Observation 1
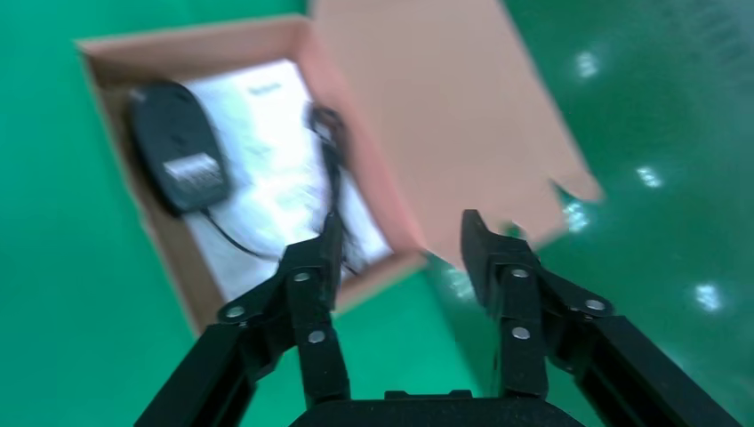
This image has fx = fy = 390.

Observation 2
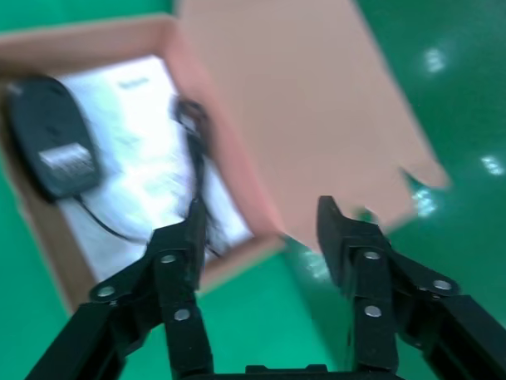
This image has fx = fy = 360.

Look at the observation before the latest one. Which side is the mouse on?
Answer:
left
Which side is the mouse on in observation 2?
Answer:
left
